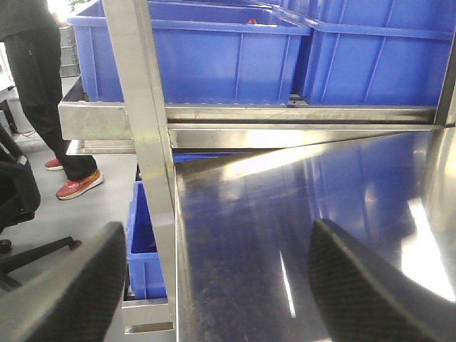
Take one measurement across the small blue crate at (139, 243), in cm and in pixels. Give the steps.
Actual size ≈ 29.3 cm
Opposite edges: (131, 203), (150, 298)
Size in the image = √((150 − 131)² + (298 − 203)²) = 97 px
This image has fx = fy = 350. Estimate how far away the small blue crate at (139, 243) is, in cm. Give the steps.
Distance from the camera = focal length × actual size / size in the image = 350 × 29.3 / 97 = 105.7 cm
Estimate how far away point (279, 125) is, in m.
0.689
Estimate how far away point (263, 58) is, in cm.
74.2
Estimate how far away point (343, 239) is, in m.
0.099
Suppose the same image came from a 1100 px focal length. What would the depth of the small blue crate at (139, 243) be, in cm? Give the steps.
Distance from the camera = focal length × actual size / size in the image = 1100 × 29.3 / 97 = 332.3 cm
